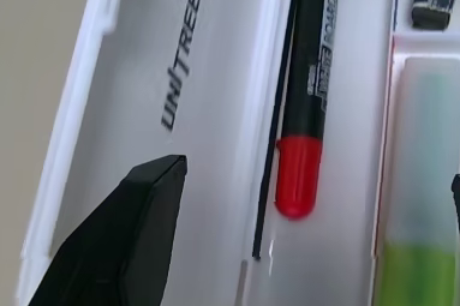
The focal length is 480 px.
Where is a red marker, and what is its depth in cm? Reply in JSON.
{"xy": [300, 144], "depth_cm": 19.3}
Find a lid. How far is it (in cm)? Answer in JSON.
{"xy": [180, 67], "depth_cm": 16.4}
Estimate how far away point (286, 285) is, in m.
0.19
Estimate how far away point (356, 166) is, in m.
0.20
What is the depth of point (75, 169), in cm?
12.2
